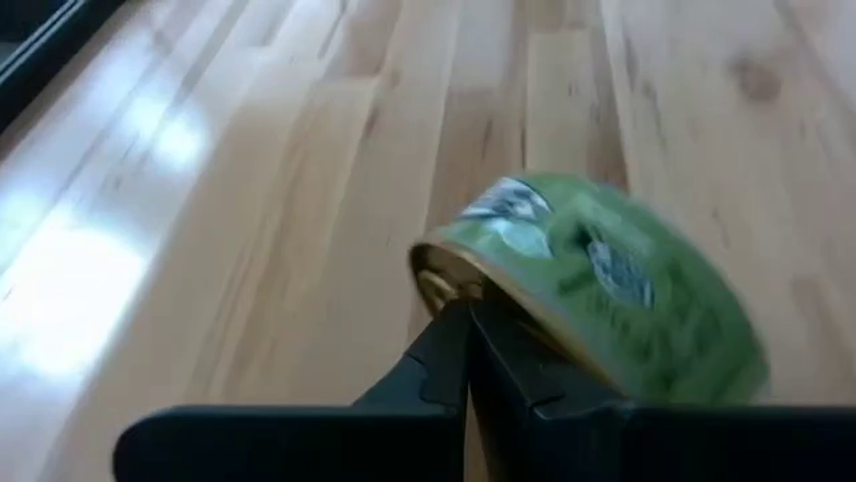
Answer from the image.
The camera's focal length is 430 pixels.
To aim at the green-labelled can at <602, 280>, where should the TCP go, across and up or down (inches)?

0.8 inches to the right, 0.9 inches up.

